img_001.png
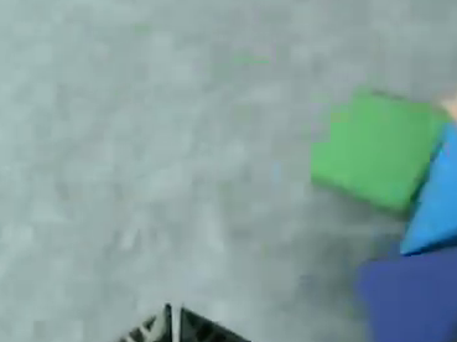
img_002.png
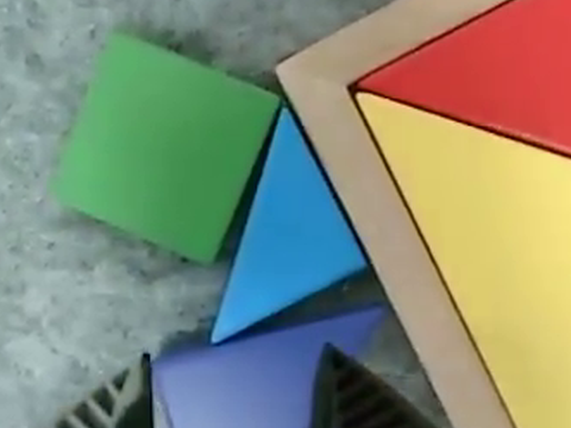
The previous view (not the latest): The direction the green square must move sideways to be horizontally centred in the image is left.
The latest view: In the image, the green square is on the left.
